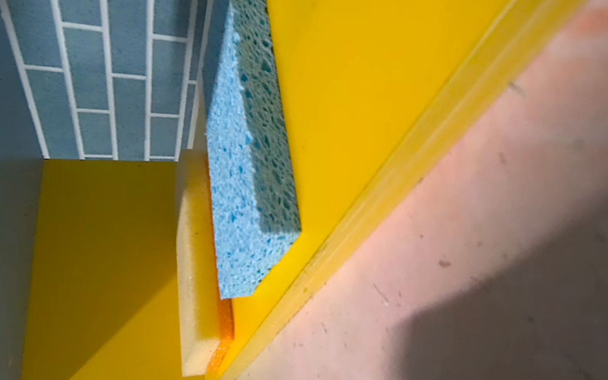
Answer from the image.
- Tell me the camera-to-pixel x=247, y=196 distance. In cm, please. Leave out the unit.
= 14.2
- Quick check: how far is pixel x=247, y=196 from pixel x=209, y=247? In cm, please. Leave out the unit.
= 11.1
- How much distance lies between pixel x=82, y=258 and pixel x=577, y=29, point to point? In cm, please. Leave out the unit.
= 36.3
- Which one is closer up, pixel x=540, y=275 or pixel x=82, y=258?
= pixel x=540, y=275
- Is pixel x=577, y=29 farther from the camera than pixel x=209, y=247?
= No
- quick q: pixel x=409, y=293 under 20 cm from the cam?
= Yes
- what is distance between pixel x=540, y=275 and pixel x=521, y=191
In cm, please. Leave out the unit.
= 1.3
